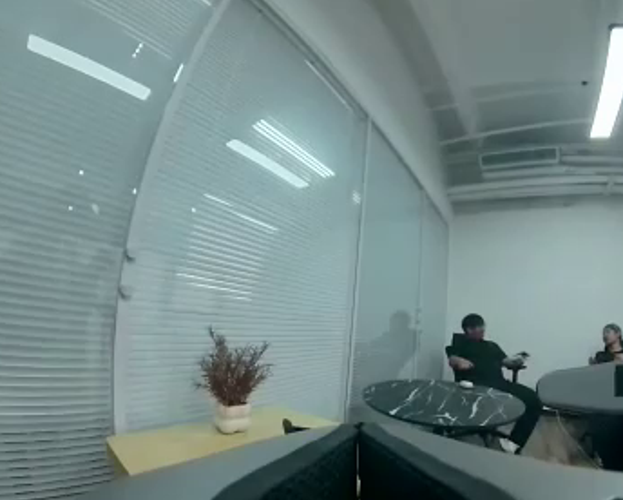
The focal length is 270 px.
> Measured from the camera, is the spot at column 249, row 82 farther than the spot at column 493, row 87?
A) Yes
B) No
B) No
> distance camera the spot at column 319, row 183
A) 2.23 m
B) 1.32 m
B) 1.32 m
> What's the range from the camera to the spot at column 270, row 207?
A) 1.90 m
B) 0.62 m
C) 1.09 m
C) 1.09 m
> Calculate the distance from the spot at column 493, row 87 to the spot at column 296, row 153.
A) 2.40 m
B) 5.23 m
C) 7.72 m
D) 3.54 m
A) 2.40 m
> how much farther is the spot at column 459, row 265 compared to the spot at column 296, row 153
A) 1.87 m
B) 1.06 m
A) 1.87 m
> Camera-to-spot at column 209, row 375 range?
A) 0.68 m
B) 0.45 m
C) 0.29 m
A) 0.68 m
